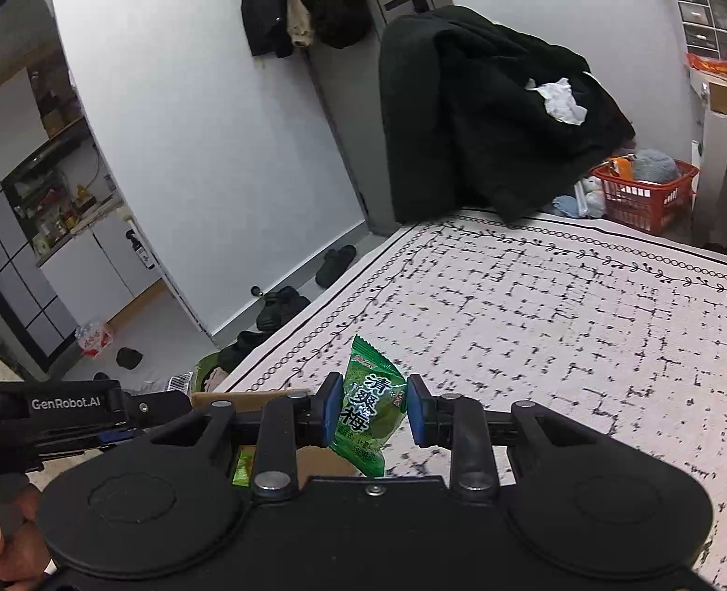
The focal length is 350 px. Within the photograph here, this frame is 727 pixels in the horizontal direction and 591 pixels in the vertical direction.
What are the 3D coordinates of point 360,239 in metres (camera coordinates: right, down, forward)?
(-0.015, -0.269, 1.662)

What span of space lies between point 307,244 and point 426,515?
1496mm

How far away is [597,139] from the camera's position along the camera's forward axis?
1.522ft

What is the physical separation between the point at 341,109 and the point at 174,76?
697 millimetres

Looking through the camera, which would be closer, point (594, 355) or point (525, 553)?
point (525, 553)

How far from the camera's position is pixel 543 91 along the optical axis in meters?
0.456

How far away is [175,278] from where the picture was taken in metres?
1.169

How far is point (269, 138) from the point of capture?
125.4cm

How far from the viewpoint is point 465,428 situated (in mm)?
79

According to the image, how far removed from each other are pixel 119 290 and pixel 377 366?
2.499 meters

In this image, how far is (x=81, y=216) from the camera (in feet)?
5.860

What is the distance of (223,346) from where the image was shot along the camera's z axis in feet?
4.361

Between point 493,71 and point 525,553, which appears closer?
point 525,553

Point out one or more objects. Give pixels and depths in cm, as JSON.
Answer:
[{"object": "green candy packet", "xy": [370, 409], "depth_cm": 13.0}]

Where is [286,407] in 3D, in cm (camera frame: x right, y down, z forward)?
(-2.1, 3.1, 9.1)

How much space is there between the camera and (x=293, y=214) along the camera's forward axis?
55.76 inches

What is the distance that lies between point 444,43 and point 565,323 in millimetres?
398

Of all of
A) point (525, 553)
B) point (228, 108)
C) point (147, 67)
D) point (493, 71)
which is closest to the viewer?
point (525, 553)
